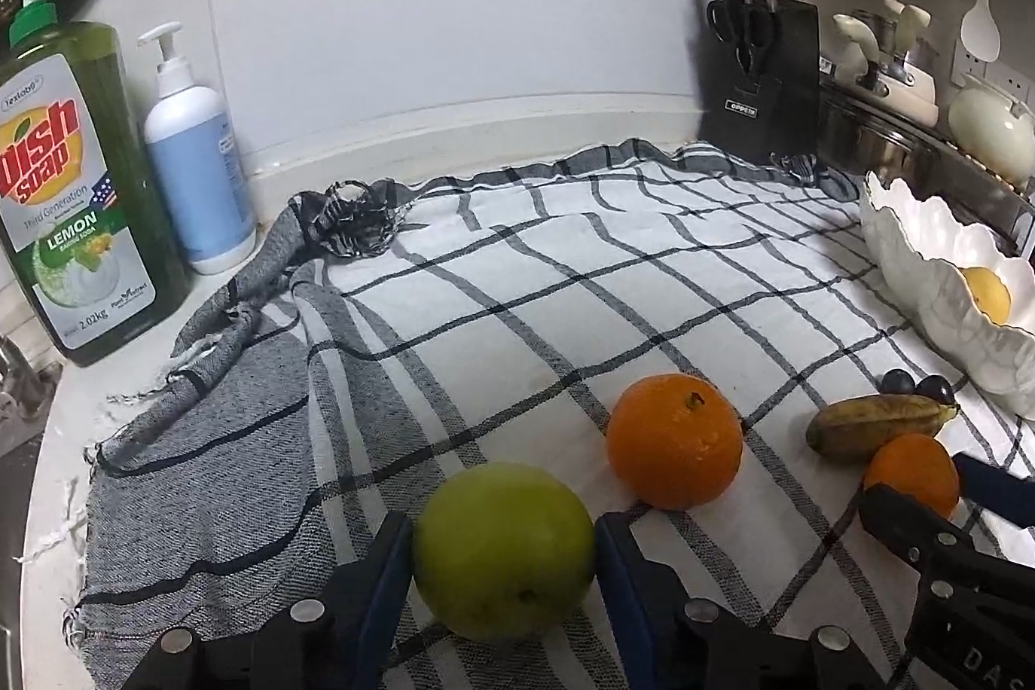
The width of the green apple at [502, 541] is 0.04 m.
Looking at the checked cloth at [523, 293] and the green apple at [502, 541], what sits nearer the lens is the green apple.
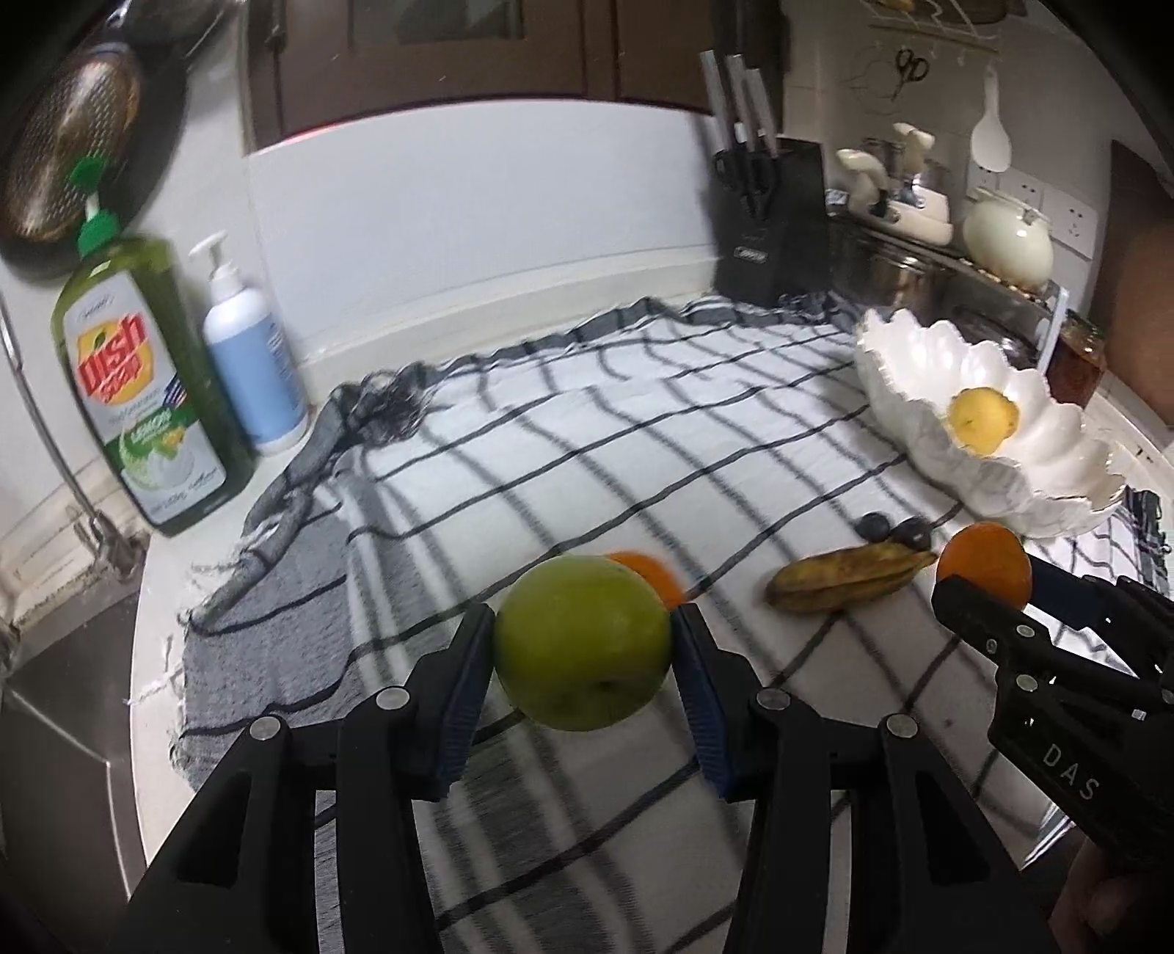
Looking at the checked cloth at [711, 439] and the green apple at [580, 634], what sits nearer the lens is the green apple.
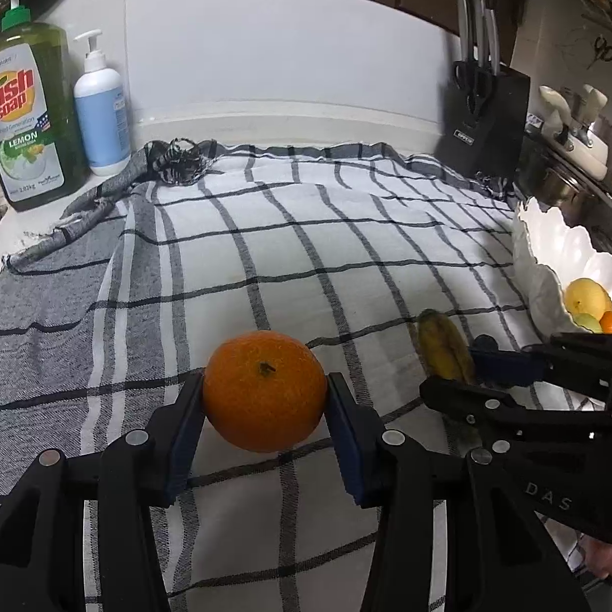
Looking at the glossy orange at [263, 380] and the green dish soap bottle at [46, 133], what sits nearer the lens is the glossy orange.
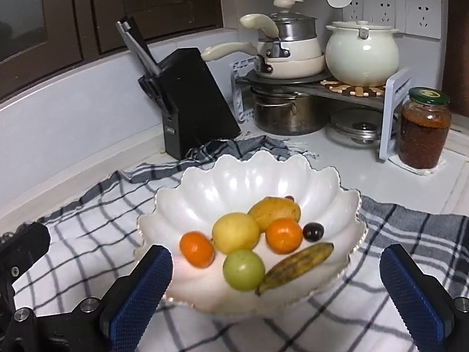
Looking at the green round fruit at [243, 269] and the white scalloped bowl at [233, 185], what sits nearer the lens is the green round fruit.
